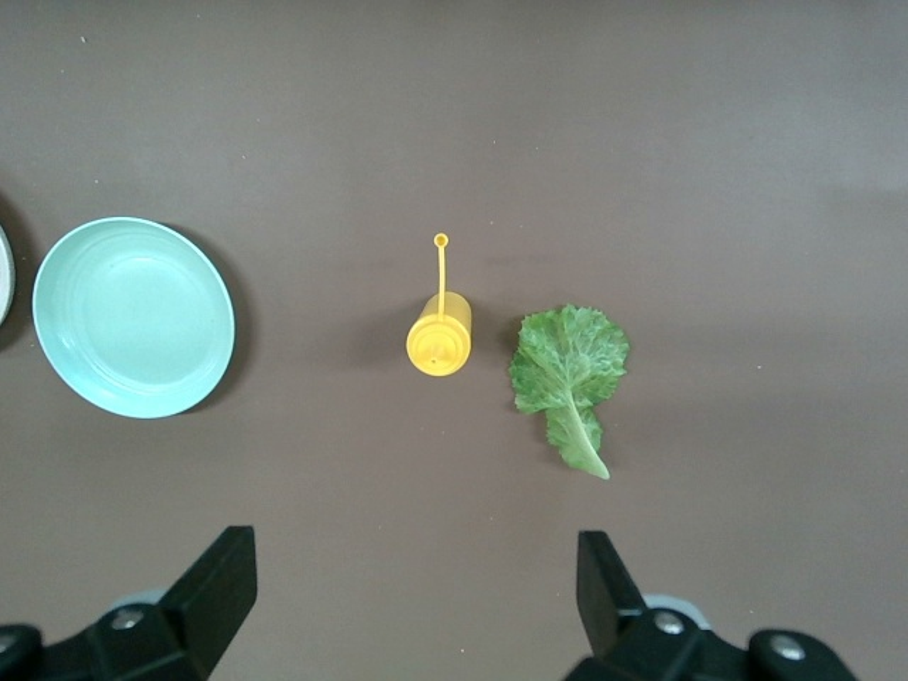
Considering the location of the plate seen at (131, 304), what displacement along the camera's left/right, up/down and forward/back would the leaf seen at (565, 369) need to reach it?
43.2 centimetres to the left, 6.5 centimetres up and 1.6 centimetres forward
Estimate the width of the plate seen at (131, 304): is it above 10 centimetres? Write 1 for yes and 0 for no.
1
